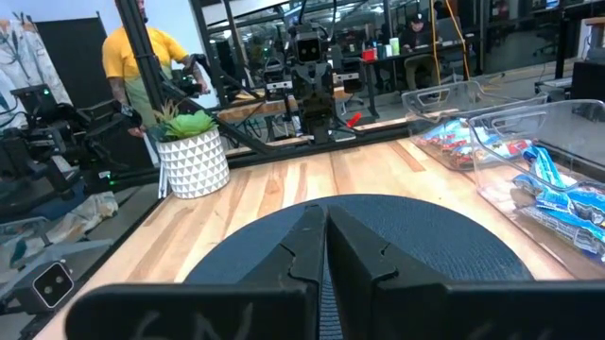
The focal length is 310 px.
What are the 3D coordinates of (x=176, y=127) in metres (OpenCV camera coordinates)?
(-0.250, -0.081, 0.615)

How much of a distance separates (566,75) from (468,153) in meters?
4.758

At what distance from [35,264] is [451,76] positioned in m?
5.404

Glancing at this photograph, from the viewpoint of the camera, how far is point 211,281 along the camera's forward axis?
37.3 centimetres

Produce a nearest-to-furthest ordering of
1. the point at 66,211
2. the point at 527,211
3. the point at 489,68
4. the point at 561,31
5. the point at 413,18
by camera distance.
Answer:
the point at 527,211
the point at 66,211
the point at 561,31
the point at 413,18
the point at 489,68

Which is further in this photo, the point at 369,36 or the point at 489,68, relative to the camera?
the point at 489,68

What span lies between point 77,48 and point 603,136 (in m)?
3.565

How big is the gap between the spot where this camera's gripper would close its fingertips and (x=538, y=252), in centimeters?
32.4

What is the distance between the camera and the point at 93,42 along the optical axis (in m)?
2.848

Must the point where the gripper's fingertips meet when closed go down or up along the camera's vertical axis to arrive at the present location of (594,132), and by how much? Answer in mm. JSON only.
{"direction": "up", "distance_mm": 70}

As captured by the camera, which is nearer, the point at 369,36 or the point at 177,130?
the point at 177,130

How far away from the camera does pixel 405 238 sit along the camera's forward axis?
1.241 feet

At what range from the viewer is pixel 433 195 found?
468mm

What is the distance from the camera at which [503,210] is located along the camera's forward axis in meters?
0.398

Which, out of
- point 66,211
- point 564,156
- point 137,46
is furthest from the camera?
point 66,211

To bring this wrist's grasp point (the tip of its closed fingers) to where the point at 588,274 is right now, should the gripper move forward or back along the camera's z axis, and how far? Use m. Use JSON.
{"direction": "forward", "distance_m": 0.171}

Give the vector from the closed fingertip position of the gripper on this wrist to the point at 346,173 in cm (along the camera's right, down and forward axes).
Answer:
(8.0, -0.7, 50.4)

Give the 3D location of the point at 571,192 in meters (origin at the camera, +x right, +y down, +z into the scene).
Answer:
(0.322, 0.030, 0.362)

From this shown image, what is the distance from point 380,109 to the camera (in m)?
4.816

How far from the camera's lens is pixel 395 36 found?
14.253ft

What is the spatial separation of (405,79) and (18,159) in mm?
4811

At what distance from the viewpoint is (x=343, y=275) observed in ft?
0.266

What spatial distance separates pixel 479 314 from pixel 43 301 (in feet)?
1.587

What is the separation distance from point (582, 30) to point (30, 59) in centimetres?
543.0

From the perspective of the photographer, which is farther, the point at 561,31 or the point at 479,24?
the point at 479,24

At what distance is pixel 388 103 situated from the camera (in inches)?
197.28

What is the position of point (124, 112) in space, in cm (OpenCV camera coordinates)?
(-45.1, -13.9, 78.1)
